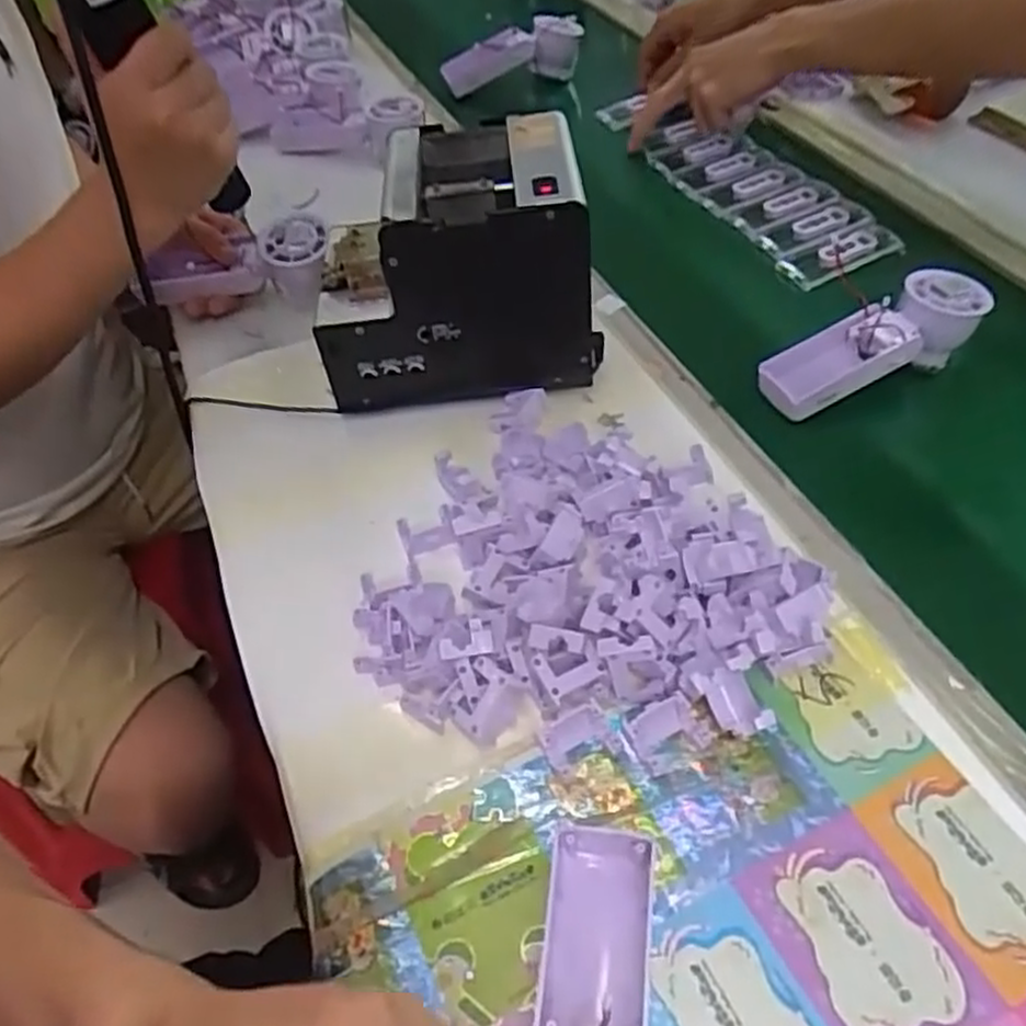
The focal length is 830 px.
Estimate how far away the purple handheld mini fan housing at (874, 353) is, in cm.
59.6
